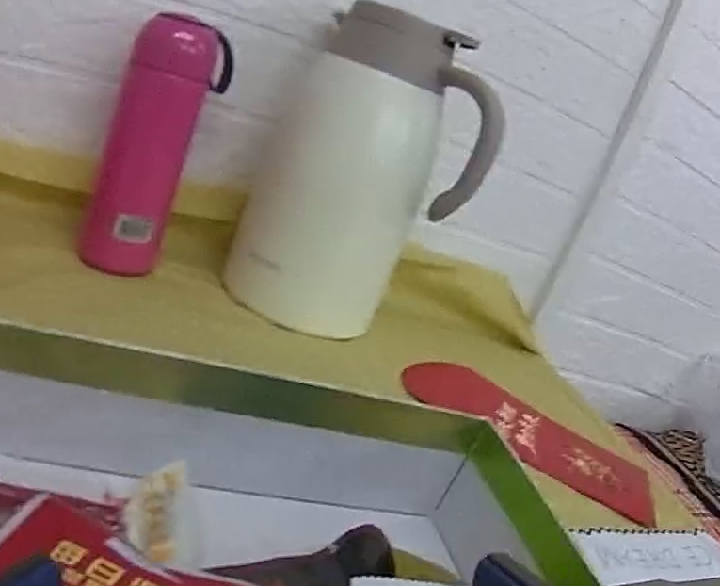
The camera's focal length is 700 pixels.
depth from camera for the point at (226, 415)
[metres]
around 0.304 meters

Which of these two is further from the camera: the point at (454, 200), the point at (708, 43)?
the point at (708, 43)

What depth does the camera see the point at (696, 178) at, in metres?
around 0.795 meters

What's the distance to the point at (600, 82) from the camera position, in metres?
around 0.690 meters

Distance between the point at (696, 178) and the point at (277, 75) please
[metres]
around 0.533 meters

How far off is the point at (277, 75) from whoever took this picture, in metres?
around 0.573 meters

